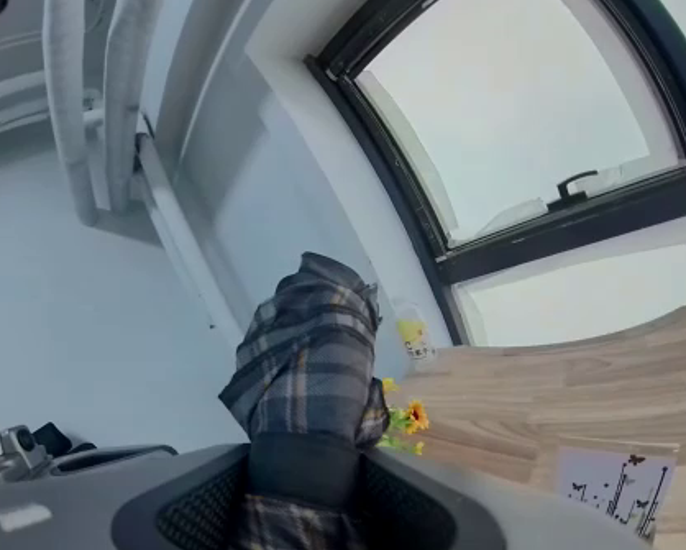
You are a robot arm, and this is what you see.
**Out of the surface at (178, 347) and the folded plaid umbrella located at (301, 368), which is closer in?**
folded plaid umbrella located at (301, 368)

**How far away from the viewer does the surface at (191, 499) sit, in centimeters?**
4.4

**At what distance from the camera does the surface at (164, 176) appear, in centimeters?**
93.2

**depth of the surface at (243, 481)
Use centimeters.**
7.4

